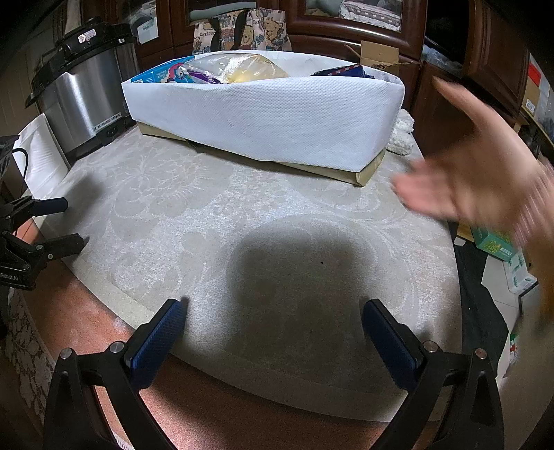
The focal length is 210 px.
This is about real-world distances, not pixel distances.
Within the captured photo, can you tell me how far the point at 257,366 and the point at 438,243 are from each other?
16.3cm

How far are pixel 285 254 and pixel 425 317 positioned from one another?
0.102m

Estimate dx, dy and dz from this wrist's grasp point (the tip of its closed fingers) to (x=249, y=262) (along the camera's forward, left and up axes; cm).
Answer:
(0.1, 1.6, 2.3)

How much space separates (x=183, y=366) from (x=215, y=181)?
146 mm

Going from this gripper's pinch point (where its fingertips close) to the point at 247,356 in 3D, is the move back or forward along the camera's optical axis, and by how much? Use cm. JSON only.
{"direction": "back", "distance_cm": 3.3}

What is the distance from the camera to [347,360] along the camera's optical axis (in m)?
0.093

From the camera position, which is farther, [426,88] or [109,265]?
[426,88]

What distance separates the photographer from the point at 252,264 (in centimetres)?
12.9

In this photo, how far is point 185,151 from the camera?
0.214 metres

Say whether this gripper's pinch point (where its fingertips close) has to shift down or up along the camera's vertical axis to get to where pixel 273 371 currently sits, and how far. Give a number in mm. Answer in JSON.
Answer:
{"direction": "down", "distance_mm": 28}

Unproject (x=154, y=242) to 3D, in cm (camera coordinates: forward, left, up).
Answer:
(13.9, 8.6, -0.1)

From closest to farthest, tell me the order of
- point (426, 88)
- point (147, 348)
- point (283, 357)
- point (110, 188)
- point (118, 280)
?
1. point (147, 348)
2. point (283, 357)
3. point (118, 280)
4. point (110, 188)
5. point (426, 88)

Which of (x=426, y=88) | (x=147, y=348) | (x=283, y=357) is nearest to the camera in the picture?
(x=147, y=348)

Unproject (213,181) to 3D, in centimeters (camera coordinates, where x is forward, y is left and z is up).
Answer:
(17.8, 5.3, 5.3)

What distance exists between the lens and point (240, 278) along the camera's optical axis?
4.85 inches

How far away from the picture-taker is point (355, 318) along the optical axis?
0.352 ft

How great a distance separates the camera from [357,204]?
161mm

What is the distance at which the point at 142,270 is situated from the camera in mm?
125

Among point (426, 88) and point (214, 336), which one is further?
point (426, 88)

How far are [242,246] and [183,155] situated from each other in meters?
0.145

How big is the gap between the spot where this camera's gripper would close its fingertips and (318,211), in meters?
0.072

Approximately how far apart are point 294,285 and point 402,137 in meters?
0.235

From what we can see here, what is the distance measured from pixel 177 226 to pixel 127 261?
1.85 inches

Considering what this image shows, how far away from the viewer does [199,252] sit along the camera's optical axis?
0.439ft

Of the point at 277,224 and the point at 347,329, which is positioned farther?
the point at 277,224

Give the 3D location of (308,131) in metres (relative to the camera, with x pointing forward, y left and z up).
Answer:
(0.145, -0.027, 0.083)

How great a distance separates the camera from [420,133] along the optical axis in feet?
1.522
